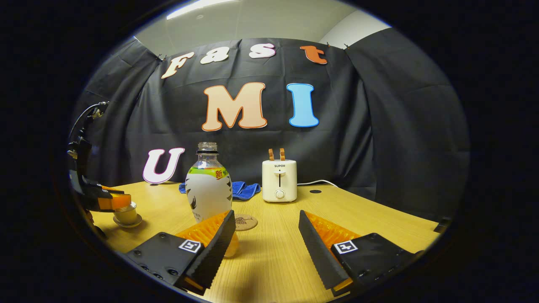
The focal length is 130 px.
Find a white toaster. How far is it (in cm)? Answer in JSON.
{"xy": [279, 171], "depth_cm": 46.5}
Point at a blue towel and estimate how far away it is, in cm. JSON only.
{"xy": [244, 190], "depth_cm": 56.0}
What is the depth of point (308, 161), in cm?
72.4
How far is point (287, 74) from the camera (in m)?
0.706
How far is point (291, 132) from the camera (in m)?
0.733
